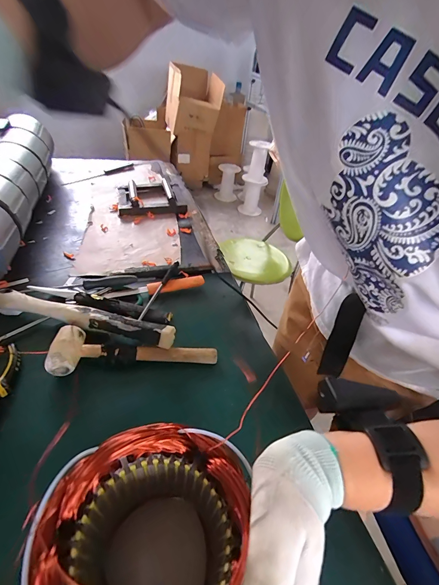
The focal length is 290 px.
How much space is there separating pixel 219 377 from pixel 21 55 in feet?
1.440

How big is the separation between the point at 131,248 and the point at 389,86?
0.657 metres

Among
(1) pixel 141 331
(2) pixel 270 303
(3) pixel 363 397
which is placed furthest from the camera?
(2) pixel 270 303

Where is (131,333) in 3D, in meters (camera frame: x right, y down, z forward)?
(-0.145, 0.069, 0.468)

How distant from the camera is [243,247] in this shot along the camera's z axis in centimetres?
140.1

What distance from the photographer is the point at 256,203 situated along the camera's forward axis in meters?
2.836

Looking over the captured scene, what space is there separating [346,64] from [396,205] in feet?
0.296

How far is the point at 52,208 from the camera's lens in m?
0.904

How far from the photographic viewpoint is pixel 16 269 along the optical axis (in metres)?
0.626

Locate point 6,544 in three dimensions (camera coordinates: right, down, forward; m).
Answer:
(-0.227, 0.270, 0.294)

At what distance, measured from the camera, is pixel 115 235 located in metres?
0.792

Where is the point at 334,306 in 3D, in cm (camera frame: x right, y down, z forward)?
(16.1, 2.1, 41.3)

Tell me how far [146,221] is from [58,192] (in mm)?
377

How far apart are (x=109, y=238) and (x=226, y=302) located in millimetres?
392

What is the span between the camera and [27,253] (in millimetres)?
698

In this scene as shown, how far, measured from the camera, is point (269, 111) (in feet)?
0.850

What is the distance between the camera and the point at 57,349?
41.5 centimetres

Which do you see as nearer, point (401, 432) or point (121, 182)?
point (401, 432)

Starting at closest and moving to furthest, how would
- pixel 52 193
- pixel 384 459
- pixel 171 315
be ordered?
pixel 384 459 → pixel 171 315 → pixel 52 193

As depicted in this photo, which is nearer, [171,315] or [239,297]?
[171,315]

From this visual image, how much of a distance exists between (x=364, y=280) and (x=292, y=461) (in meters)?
0.159

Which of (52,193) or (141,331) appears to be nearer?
(141,331)

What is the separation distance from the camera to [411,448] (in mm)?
216
